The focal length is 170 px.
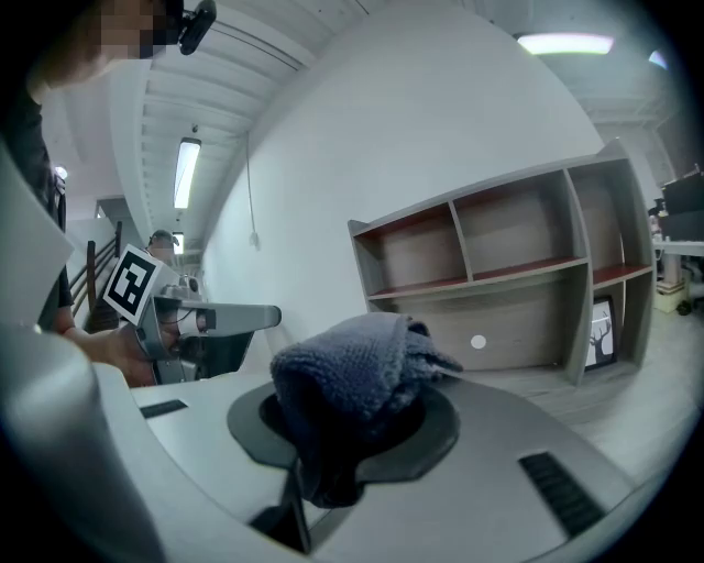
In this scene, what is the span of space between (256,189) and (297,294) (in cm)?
99.6

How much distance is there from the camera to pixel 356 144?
2.073 feet

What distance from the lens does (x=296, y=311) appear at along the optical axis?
1048 mm

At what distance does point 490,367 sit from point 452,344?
16.4 cm

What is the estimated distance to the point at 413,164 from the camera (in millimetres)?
514

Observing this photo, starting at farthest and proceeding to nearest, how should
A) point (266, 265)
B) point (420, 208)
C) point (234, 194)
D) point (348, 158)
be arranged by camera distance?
point (234, 194), point (266, 265), point (348, 158), point (420, 208)

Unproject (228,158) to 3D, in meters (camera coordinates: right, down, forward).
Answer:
(-1.582, -1.546, 1.592)

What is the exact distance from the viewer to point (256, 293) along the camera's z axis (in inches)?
54.91

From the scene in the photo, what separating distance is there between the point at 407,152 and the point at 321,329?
0.946 meters

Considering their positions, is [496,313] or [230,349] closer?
[230,349]

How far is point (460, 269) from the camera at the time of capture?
474mm

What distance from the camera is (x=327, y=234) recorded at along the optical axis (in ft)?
2.642

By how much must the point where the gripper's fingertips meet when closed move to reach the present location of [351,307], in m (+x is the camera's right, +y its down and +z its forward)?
(0.013, 0.087, 0.672)

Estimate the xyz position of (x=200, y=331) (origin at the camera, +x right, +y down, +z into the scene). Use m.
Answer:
(-0.151, 0.054, 0.130)

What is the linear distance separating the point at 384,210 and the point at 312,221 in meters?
0.411

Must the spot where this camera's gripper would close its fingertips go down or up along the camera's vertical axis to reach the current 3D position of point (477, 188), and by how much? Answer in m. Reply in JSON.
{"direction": "up", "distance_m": 0.266}

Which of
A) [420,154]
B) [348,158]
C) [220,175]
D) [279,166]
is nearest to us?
[420,154]

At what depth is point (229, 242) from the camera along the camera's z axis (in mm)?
1774

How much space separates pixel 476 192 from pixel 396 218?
0.724 ft

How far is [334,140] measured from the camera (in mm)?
696

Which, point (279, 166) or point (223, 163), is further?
point (223, 163)

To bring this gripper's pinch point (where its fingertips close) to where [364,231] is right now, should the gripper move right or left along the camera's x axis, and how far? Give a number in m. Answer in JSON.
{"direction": "right", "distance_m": 0.053}

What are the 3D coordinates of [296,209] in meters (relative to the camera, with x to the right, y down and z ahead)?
(-0.319, -0.407, 0.922)

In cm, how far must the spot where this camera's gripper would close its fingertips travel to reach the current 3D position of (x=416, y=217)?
46.5

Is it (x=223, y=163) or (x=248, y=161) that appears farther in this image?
(x=223, y=163)

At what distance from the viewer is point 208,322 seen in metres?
0.133

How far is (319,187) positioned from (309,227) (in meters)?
0.217
